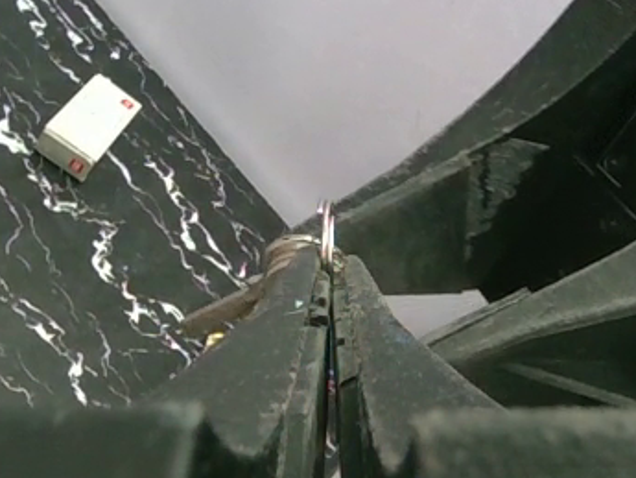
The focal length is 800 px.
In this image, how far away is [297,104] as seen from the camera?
883 millimetres

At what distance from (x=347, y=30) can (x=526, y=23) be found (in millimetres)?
189

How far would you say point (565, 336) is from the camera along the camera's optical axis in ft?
0.53

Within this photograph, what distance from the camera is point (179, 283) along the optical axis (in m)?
0.76

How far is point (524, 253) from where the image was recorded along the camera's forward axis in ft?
0.71

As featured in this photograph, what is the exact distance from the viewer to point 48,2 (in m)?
0.88

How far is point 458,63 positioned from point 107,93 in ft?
1.15

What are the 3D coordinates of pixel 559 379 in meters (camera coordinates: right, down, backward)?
(0.051, 0.029, -0.171)

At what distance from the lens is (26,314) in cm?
64.5

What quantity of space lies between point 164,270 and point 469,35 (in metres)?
0.37

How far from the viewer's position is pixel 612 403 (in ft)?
0.59

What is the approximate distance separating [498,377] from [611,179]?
0.07m

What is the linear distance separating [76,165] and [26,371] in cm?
20.9

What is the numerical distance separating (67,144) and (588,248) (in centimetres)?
61.0

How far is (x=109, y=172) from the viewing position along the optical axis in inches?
30.99

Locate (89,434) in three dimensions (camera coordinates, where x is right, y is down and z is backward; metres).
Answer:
(-0.010, 0.008, -0.035)

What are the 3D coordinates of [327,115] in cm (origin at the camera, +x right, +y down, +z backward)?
(1.1, -13.6, -86.8)

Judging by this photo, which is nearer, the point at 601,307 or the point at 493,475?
the point at 493,475

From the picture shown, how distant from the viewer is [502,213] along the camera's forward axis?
204 millimetres
